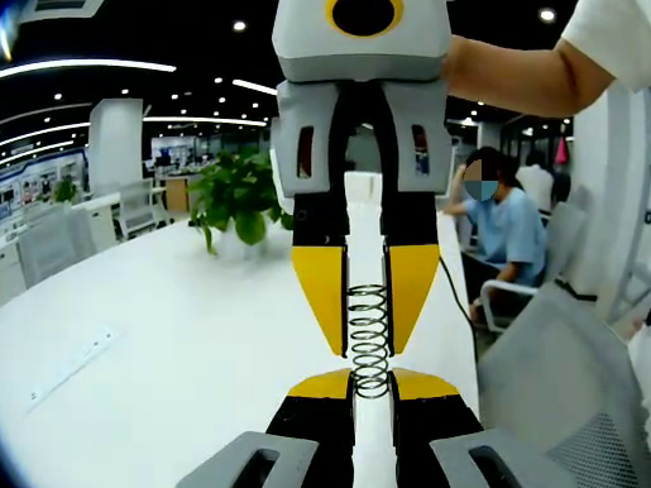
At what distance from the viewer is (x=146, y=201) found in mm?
2517

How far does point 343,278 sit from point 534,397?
0.287 meters

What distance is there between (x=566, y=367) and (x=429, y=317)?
0.283 m

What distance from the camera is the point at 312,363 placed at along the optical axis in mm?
356

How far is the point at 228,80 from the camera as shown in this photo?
14.390 feet

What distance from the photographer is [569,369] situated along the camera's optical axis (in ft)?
0.545

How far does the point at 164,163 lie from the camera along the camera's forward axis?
5293 mm

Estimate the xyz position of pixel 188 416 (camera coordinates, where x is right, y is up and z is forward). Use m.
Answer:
(-0.179, -0.209, 0.250)

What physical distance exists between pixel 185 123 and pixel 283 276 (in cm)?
644.6

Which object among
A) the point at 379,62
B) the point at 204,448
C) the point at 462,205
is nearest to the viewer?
the point at 379,62

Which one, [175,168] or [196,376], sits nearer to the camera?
[196,376]

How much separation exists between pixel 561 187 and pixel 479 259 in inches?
73.06

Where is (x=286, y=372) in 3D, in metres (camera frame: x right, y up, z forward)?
(-0.059, -0.177, 0.340)

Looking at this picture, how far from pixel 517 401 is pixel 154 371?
49.7cm

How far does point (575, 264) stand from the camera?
1.697 metres

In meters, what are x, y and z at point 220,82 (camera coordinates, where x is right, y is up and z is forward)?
(-2.258, 3.224, 4.441)

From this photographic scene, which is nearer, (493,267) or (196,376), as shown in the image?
(196,376)

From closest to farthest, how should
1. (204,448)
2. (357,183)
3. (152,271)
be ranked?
1. (204,448)
2. (152,271)
3. (357,183)

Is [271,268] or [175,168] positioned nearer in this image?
[271,268]

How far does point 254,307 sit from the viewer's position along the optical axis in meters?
0.497

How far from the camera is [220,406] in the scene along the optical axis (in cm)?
27.4

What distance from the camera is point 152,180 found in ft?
8.320

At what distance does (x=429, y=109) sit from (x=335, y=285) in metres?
0.092
